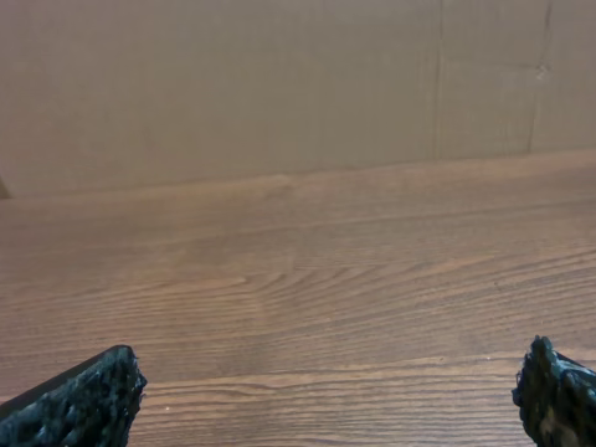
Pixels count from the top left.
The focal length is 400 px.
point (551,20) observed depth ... 49 centimeters.
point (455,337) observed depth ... 30 centimeters.
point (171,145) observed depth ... 60 centimeters.
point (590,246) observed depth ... 37 centimeters.
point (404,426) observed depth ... 25 centimeters.
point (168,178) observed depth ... 62 centimeters.
